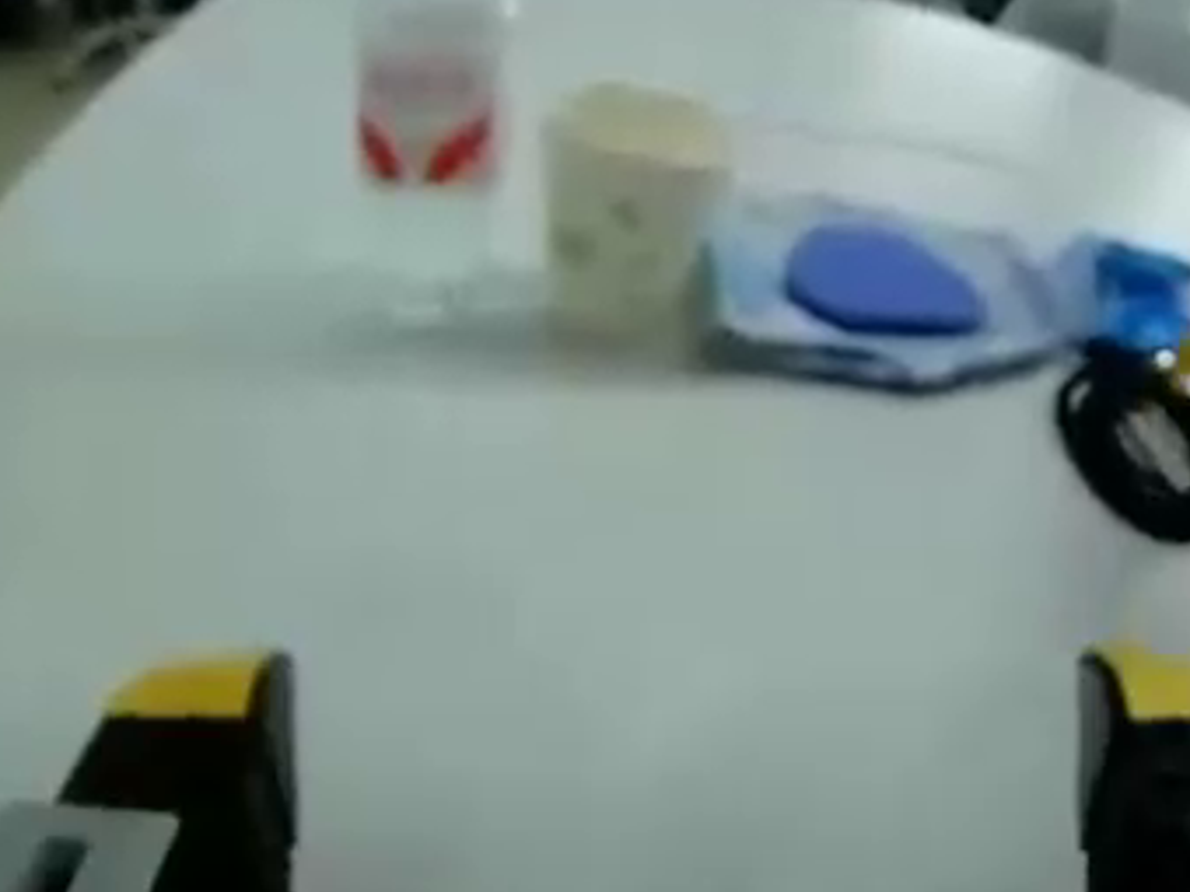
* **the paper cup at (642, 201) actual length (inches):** 3.8
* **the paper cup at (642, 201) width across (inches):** 2.2
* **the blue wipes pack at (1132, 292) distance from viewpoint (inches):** 15.4
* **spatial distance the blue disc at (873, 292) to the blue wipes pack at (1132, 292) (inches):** 7.6
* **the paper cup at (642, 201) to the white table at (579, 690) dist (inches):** 6.2
